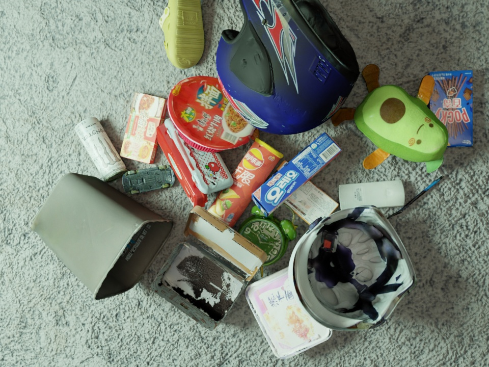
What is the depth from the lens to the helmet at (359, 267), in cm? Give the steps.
Edges: (288, 267), (413, 267)
Real span across the line of sight ~ 25.1 cm
Span in the image = 413 - 288 = 125 px
Focal length ~ 470 px
Distance = focal length * real span / span in the image = 470 * 25.1 / 125 = 94.4 cm
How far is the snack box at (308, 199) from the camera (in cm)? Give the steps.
Edges: (296, 189), (327, 216)
Real span across the line of sight ~ 8.9 cm
Span in the image = sqrt((327 - 296)**2 + (216 - 189)**2) = 41 px
Distance = focal length * real span / span in the image = 470 * 8.9 / 41 = 102.0 cm
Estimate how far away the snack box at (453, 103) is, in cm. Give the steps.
Edges: (450, 71), (451, 146)
Real span across the line of sight ~ 15.7 cm
Span in the image = sqrt((451 - 450)**2 + (146 - 71)**2) = 75 px
Distance = focal length * real span / span in the image = 470 * 15.7 / 75 = 98.4 cm
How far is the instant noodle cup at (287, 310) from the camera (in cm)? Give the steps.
Edges: (270, 274), (308, 349)
Real span across the line of sight ~ 18.2 cm
Span in the image = sqrt((308 - 270)**2 + (349 - 274)**2) = 84 px
Distance = focal length * real span / span in the image = 470 * 18.2 / 84 = 101.8 cm
